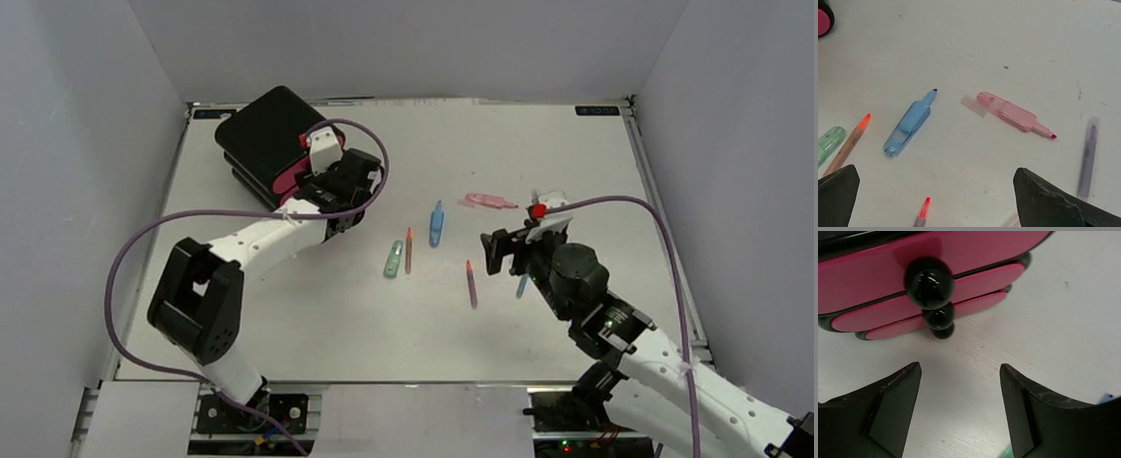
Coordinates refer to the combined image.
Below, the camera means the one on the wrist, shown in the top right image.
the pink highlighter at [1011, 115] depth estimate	394 mm.
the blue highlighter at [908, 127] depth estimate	373 mm.
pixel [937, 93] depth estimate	421 mm.
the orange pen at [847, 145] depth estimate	360 mm.
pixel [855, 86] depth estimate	423 mm.
